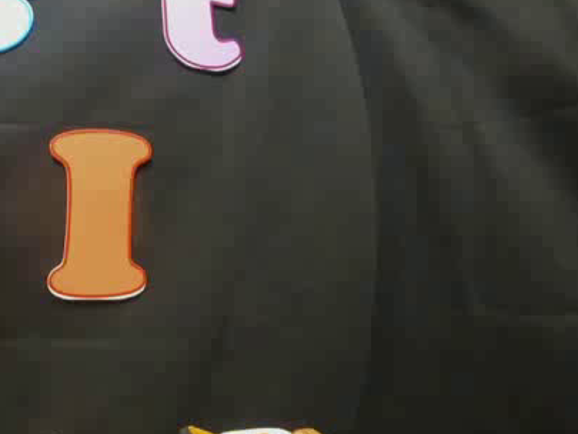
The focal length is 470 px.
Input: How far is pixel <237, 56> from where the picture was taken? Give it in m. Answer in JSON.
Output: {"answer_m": 0.880}
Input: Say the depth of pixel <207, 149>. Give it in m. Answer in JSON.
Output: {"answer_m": 0.817}
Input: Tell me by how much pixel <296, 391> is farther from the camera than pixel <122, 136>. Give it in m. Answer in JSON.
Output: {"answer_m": 0.164}
